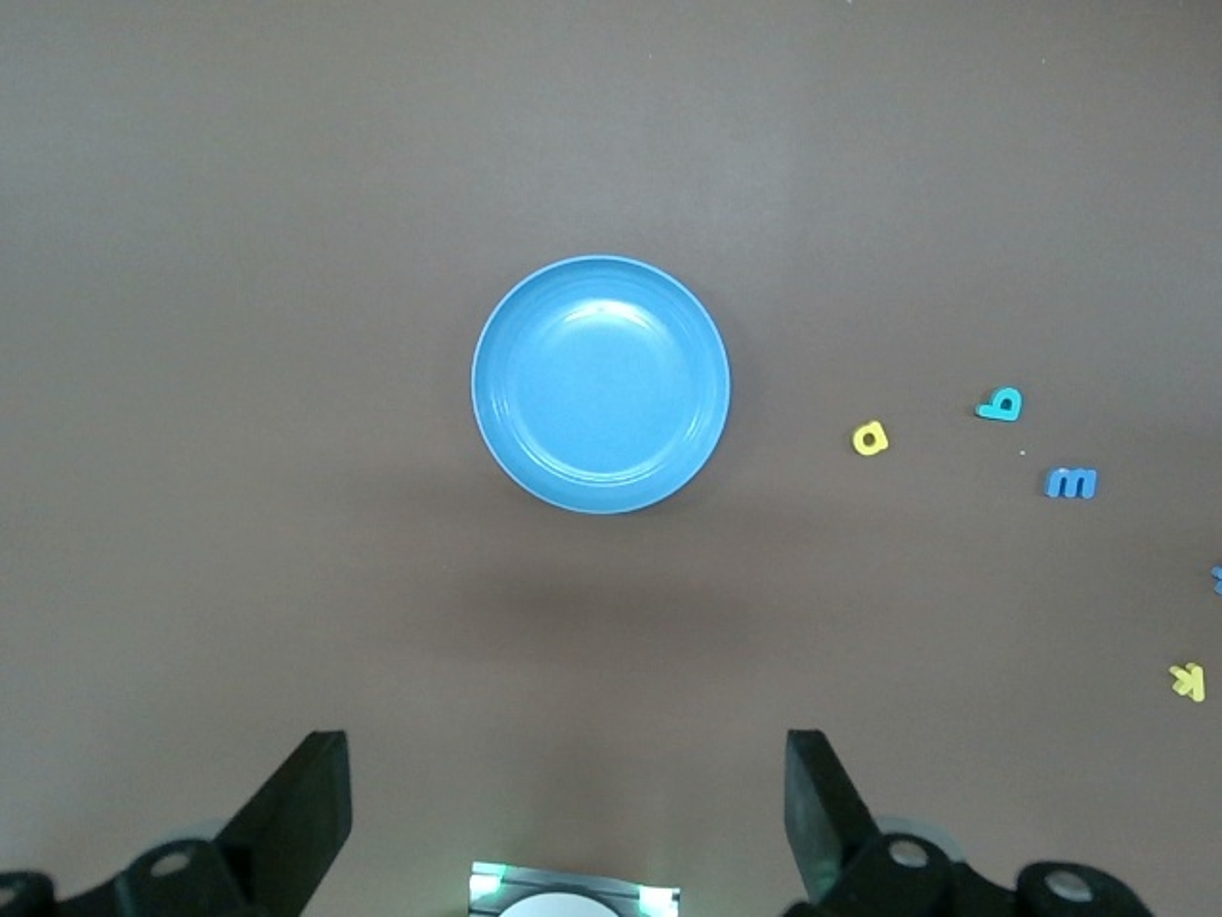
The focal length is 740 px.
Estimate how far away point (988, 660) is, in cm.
62.9
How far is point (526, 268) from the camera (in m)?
0.57
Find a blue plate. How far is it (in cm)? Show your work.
Position in the image: (600, 373)
Edge pixels: (472, 384), (730, 384)
Apparent span = 730 - 472 = 258 px
True span ~ 19.8 cm
Depth = focal length * true span / apparent span = 740 * 19.8 / 258 = 56.8 cm
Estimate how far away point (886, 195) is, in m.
0.56
